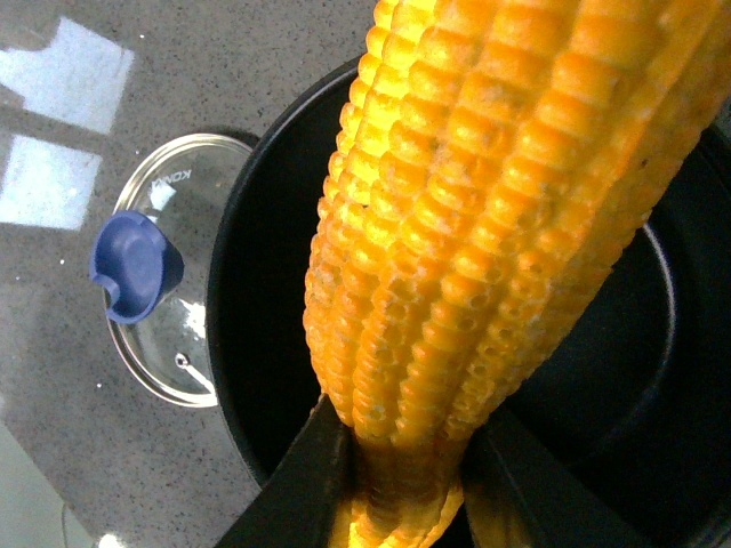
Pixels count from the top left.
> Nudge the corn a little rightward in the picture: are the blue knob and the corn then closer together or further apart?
Further apart
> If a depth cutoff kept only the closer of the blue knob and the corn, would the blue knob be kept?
No
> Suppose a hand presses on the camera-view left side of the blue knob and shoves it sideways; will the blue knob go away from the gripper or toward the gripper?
Toward the gripper
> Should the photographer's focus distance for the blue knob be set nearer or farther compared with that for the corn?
Farther
